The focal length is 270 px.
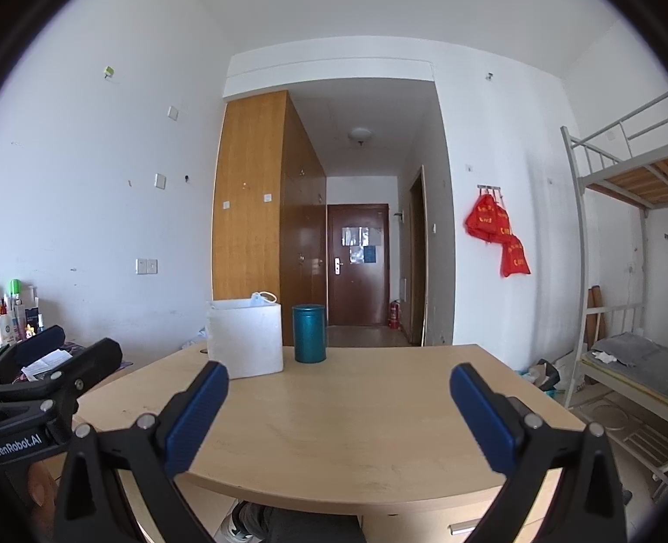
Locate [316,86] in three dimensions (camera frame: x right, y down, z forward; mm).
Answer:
(-160, -1607, 1906)

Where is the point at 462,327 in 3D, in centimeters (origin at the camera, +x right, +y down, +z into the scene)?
(91.2, 39.0, 171.2)

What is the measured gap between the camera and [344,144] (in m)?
3.145

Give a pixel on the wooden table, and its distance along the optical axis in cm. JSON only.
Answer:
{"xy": [360, 426], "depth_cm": 35.8}

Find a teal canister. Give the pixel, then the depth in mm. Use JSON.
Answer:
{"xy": [309, 334], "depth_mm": 660}

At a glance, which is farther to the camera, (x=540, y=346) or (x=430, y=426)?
(x=540, y=346)

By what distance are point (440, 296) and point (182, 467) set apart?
224.1cm

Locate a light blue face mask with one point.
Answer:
(263, 298)

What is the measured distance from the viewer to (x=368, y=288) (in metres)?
4.399

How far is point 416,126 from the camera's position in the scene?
2.542 meters

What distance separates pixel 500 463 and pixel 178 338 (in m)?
1.859

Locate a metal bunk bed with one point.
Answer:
(582, 238)

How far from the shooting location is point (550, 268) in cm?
161.6

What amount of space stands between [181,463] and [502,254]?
2054 mm

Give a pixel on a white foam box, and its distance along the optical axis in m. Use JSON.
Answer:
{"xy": [245, 341], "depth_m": 0.538}

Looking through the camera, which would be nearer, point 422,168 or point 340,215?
point 422,168

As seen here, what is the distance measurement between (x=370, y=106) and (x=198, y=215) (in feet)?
6.092

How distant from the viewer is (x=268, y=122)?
6.370ft

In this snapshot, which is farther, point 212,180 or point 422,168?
point 422,168

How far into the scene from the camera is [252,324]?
0.552m

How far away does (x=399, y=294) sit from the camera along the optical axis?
14.022 ft

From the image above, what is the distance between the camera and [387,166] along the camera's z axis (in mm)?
3848
